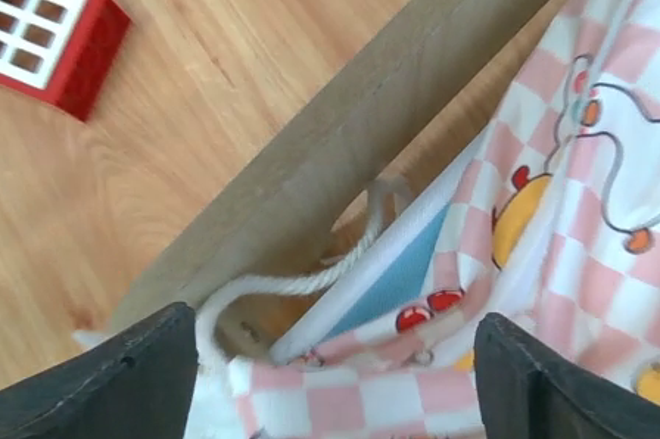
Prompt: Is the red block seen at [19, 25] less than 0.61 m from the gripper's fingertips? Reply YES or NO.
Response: YES

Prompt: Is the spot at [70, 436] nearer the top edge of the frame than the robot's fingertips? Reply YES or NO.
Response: NO

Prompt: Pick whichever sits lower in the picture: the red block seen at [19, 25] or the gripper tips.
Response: the gripper tips

